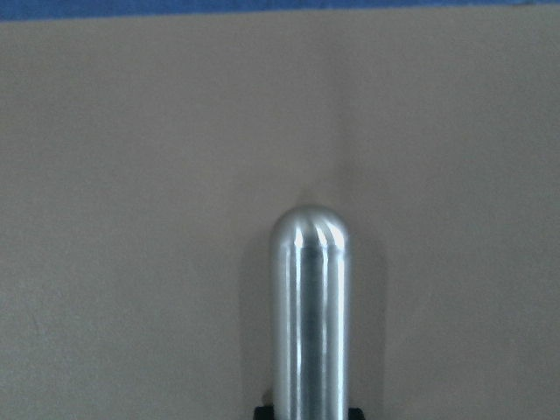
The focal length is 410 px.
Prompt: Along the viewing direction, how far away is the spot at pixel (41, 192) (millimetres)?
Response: around 127 millimetres

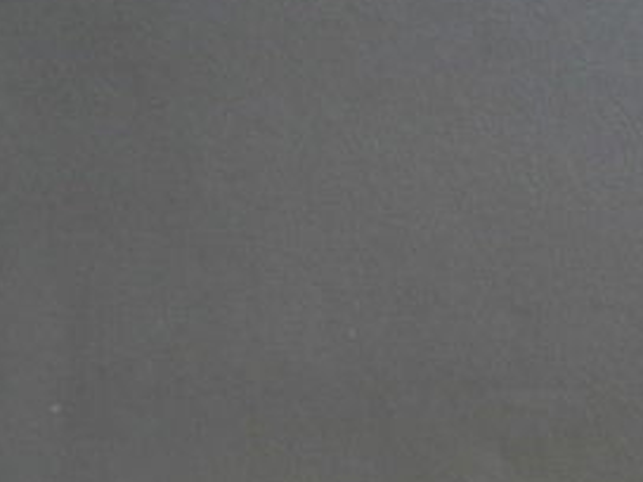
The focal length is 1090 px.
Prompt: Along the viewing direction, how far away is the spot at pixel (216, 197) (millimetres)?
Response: around 184 millimetres

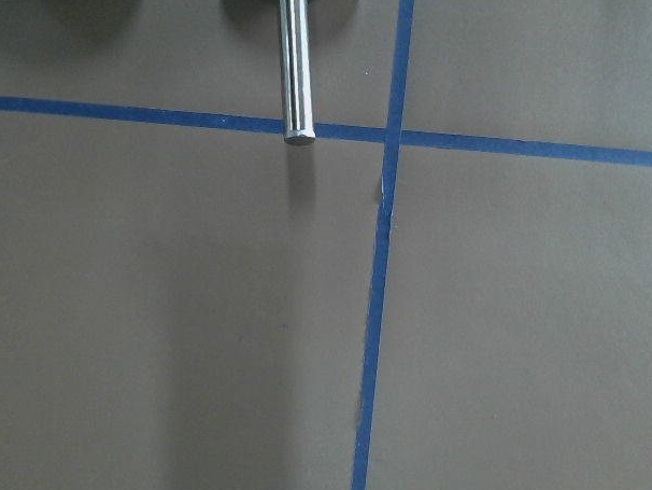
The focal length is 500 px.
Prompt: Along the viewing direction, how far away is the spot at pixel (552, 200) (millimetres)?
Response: around 340 millimetres

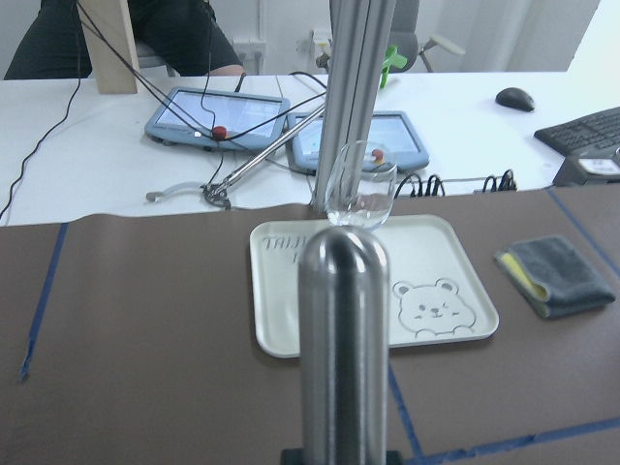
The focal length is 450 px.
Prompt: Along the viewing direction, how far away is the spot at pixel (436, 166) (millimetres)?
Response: around 957 millimetres

